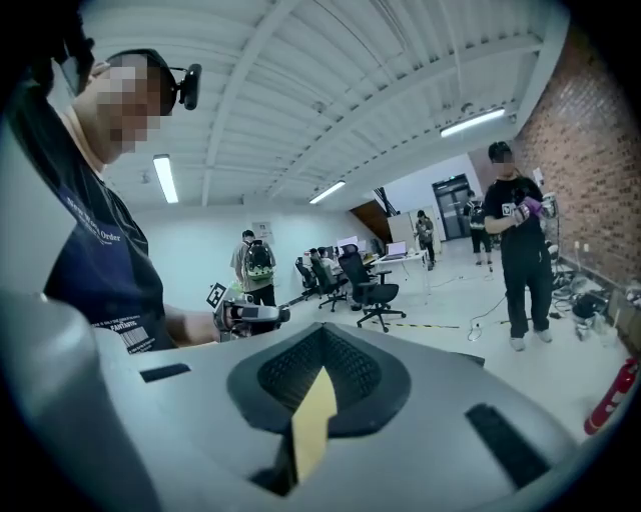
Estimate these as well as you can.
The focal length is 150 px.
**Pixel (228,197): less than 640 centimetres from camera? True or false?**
true

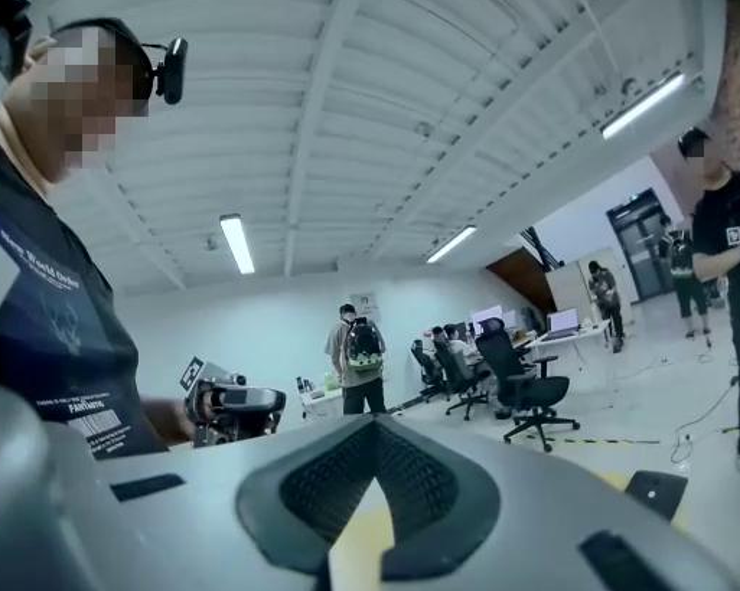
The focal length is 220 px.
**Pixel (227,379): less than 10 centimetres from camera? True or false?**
false

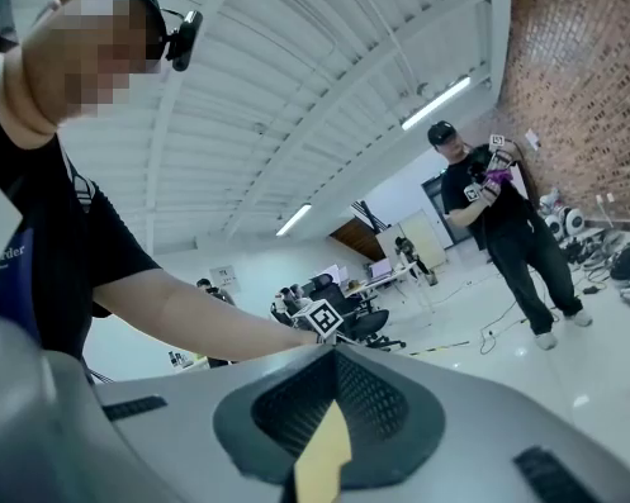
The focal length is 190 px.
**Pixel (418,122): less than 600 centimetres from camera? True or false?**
true

